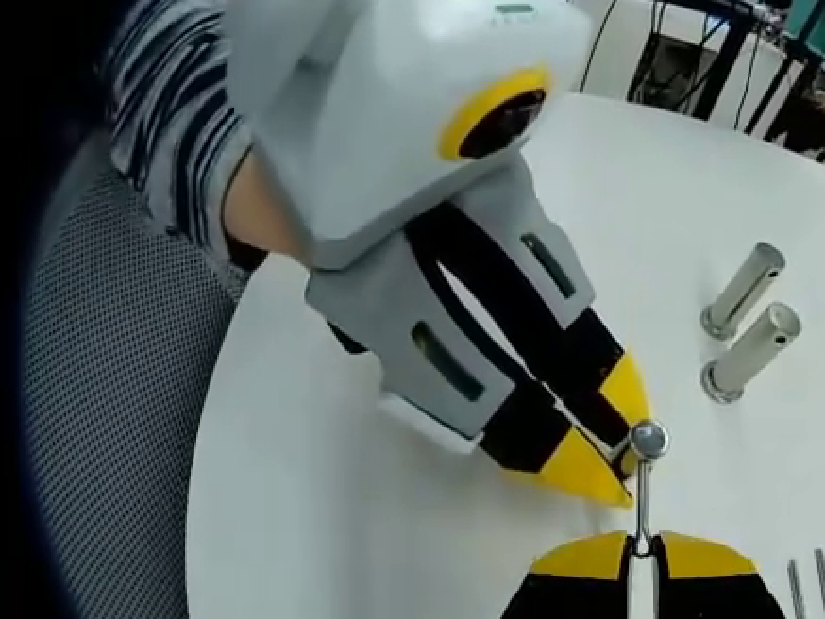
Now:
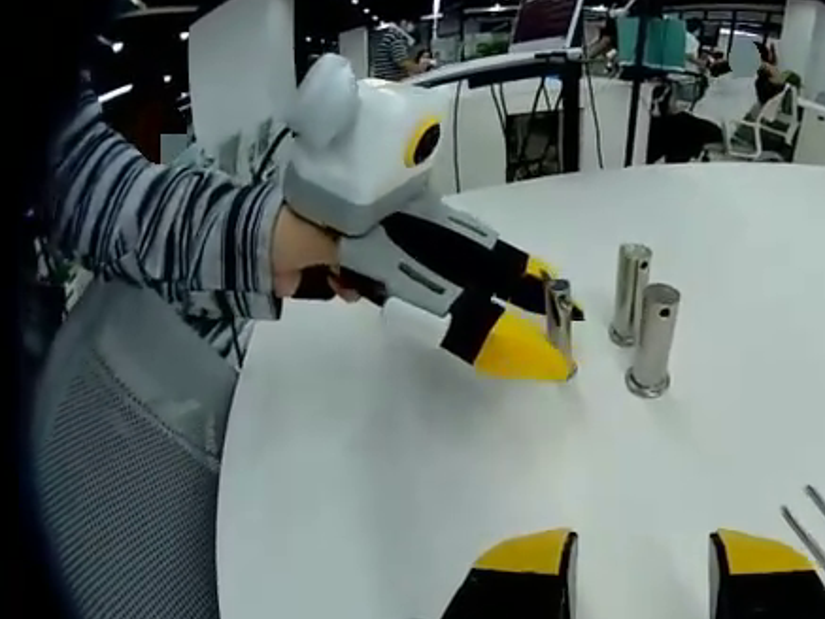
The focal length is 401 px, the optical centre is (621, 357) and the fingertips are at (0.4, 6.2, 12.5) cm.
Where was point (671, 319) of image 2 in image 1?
[781, 347]
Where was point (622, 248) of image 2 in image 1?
[759, 246]
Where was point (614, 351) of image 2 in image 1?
[700, 337]
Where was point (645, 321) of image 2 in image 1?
[757, 337]
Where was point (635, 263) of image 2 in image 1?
[766, 268]
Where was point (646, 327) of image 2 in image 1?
[755, 343]
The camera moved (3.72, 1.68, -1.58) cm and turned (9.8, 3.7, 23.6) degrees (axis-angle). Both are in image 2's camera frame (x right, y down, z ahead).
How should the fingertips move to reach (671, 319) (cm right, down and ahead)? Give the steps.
Match in image 1: (781, 347)
Lens distortion: too large to triangulate
Estimated depth ~ 19.9 cm
Right of the camera = (x - centre x) * depth / focal length = (671 - 621) * 19.9 / 401 = 2.5 cm
Down from the camera = (y - centre y) * depth / focal length = (319 - 357) * 19.9 / 401 = -1.9 cm
From the fingertips = (right, down, depth) - fingertips = (2.5, -1.9, 19.9) - (0.4, 6.2, 12.5) = (2.1, -8.1, 7.4) cm
Would closing now pinch that exact spot? no
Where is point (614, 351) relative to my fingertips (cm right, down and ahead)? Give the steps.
Match in image 1: (700, 337)
Lens distortion: small
Without the rotation = (700, 337) rotated by (-9.8, -3.7, -23.6) degrees = (673, 379)
Disparity in x = 673 - 614 = 59 px
Pixels from centre = 673 - 621 = 52 px
Depth = (focal length * move right - pixels from centre * move ahead) / disparity = (401 * 3.72 - 52 * (-1.58)) / 59 = (1491.72 - (-82.16)) / 59 = 1573.88 / 59 = 26.7 cm
Right of the camera = (x - centre x) * depth / focal length = (614 - 621) * 26.7 / 401 = -0.5 cm
Down from the camera = (y - centre y) * depth / focal length = (351 - 357) * 26.7 / 401 = -0.4 cm
From the fingertips = (right, down, depth) - fingertips = (-0.5, -0.4, 26.7) - (0.4, 6.2, 12.5) = (-0.9, -6.6, 14.2) cm
Would closing now pinch that exact spot? no
